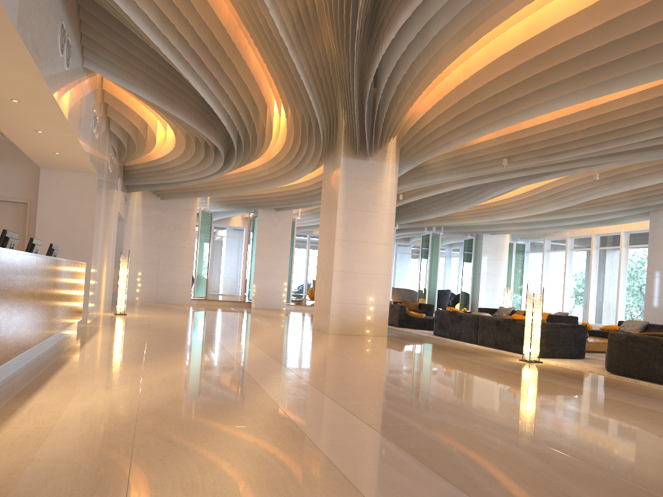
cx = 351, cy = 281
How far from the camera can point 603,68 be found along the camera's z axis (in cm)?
681

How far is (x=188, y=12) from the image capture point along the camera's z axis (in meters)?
6.31

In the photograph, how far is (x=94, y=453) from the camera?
2931 millimetres

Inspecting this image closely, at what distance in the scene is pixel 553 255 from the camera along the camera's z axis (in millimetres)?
23283

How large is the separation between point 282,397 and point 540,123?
7198 mm

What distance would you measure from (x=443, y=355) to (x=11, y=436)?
654 centimetres

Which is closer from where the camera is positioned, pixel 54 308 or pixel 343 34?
pixel 54 308

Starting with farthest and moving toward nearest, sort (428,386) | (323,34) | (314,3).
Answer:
(323,34), (314,3), (428,386)

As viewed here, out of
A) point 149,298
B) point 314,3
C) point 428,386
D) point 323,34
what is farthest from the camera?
point 149,298

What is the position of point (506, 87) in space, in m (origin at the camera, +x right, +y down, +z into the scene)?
(2.08, -2.60, 7.70)

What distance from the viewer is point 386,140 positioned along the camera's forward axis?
1136 cm

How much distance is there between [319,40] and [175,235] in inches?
555

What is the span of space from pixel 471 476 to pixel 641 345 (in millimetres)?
5272

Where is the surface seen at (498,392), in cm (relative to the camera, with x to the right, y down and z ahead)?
(146, 110, 569)

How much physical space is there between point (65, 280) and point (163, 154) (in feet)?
26.3

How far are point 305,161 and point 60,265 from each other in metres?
7.05

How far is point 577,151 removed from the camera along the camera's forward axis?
32.7ft

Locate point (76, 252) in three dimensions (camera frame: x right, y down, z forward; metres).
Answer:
(-4.72, -0.50, 9.86)

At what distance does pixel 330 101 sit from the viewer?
9.24 meters

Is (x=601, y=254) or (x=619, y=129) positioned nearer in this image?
(x=619, y=129)

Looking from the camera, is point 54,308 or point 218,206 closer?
point 54,308

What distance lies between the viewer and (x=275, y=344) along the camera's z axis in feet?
28.6

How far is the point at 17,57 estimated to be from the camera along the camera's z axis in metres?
4.61
